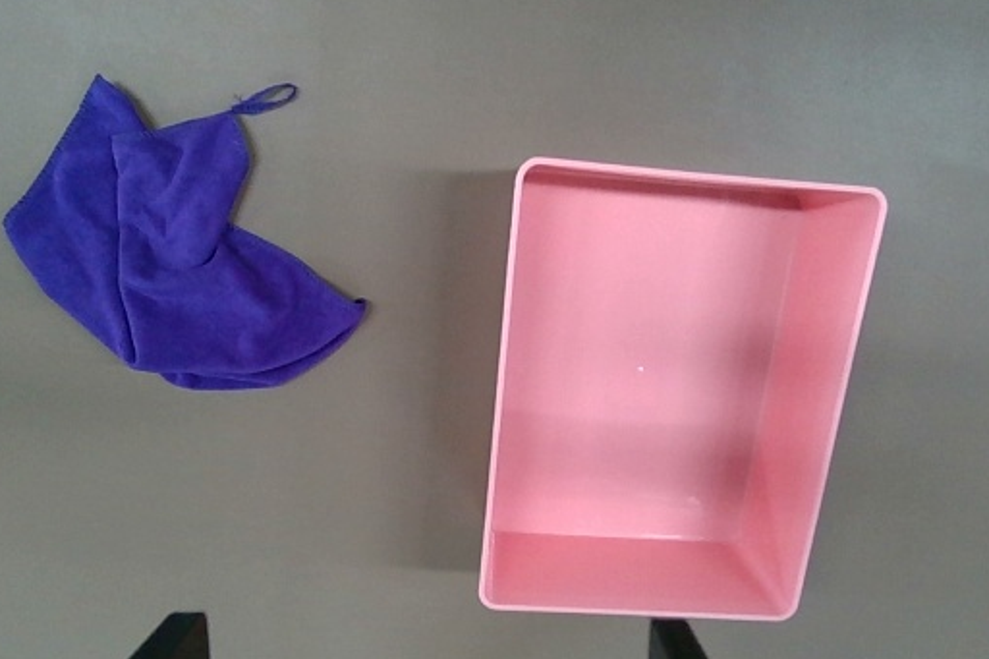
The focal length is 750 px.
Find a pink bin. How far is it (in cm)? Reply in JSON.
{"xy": [684, 308], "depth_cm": 58.7}
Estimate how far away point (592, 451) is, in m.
0.618
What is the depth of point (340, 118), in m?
0.538
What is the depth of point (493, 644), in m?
0.669
